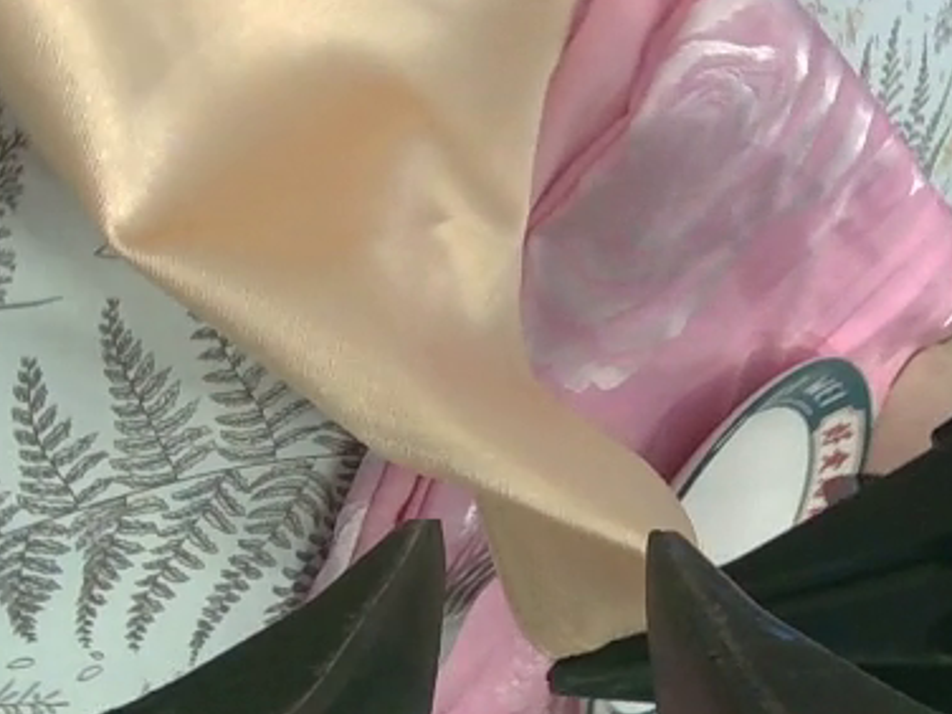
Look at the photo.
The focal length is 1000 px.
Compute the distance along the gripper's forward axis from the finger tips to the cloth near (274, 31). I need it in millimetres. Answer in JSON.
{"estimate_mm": 91}

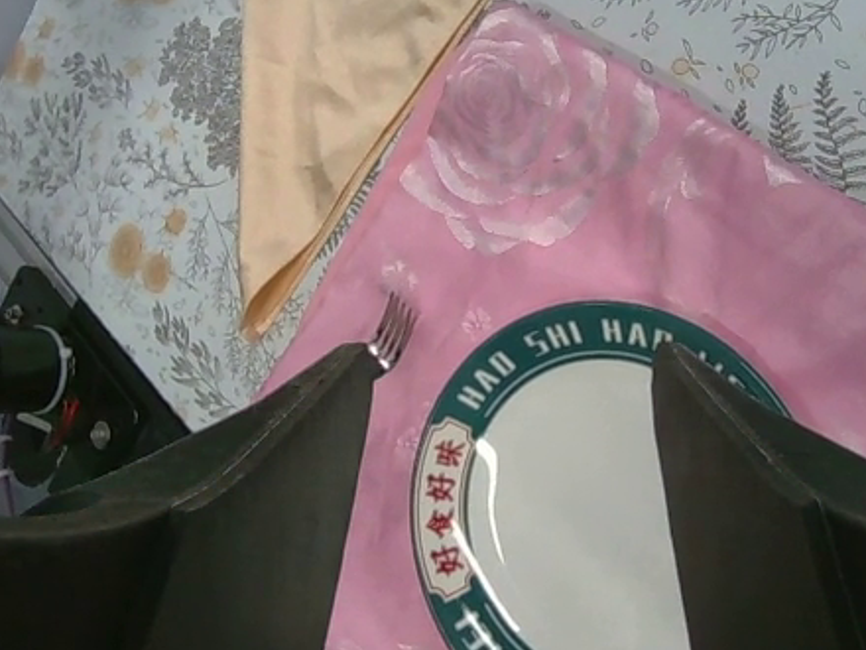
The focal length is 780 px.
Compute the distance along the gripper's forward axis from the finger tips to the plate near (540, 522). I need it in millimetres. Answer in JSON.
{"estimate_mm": 62}

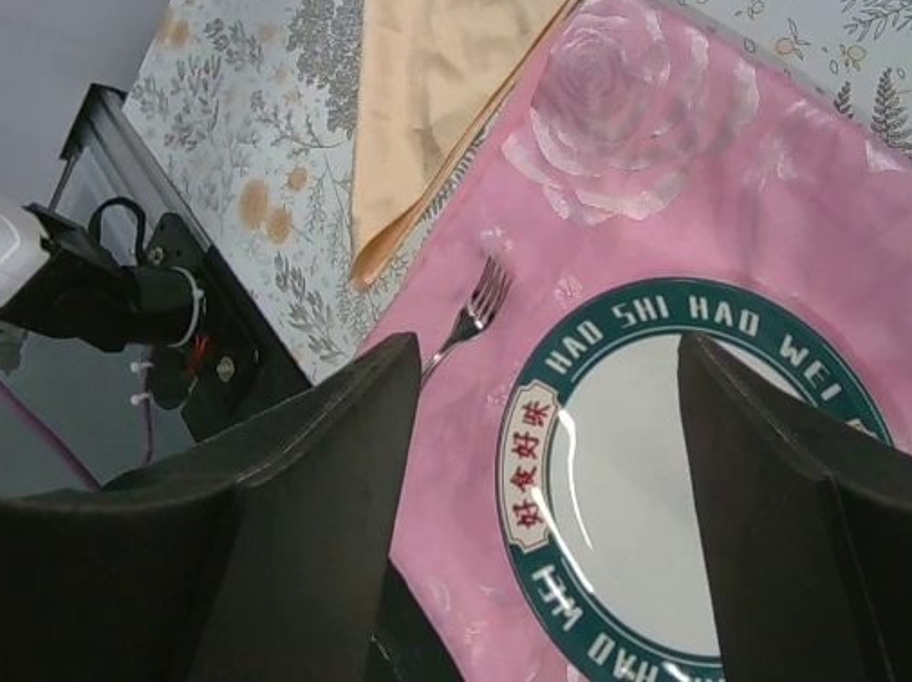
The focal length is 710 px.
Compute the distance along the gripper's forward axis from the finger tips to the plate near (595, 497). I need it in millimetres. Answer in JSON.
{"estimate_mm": 57}

